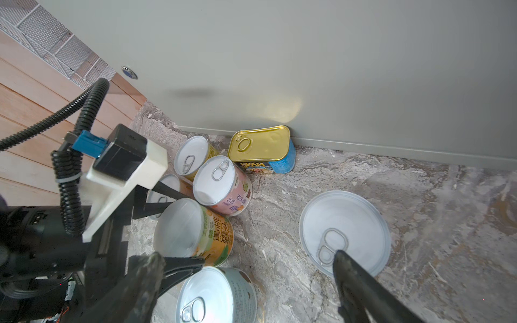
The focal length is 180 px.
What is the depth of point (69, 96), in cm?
57.2
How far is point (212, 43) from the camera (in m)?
0.193
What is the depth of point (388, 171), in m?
0.226
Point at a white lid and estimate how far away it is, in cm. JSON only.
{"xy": [340, 217], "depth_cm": 17.4}
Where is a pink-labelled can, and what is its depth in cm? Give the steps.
Location: (221, 187)
Endpoints: (200, 167), (244, 208)
Size in pixels = √((244 - 200)² + (208 - 167)²) = 60 px
Actual size ≈ 9.3 cm
Distance from the camera = focal length · actual size / size in pixels = 180 · 9.3 / 60 = 27.9 cm
